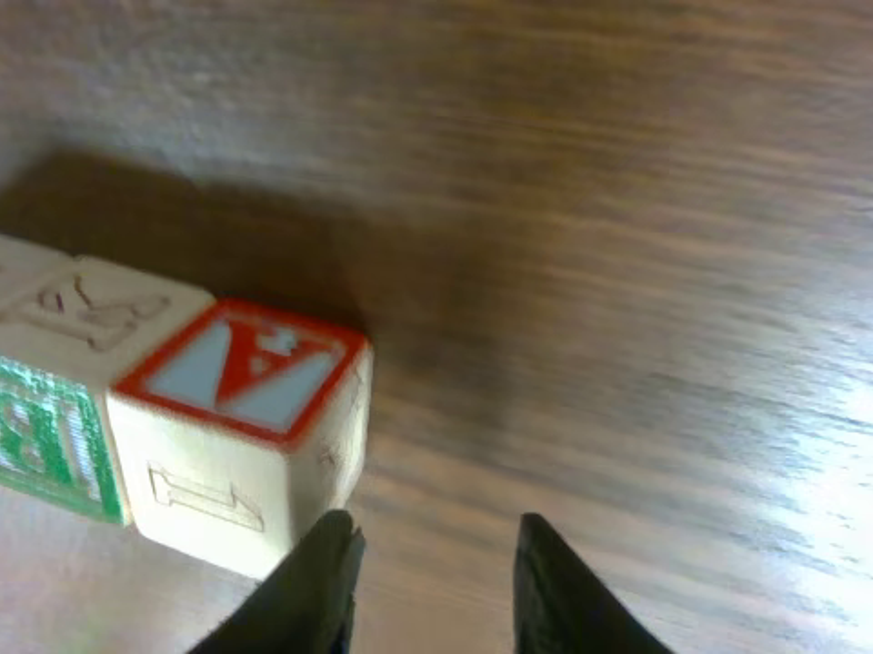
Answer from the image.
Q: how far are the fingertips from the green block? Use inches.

2.5 in

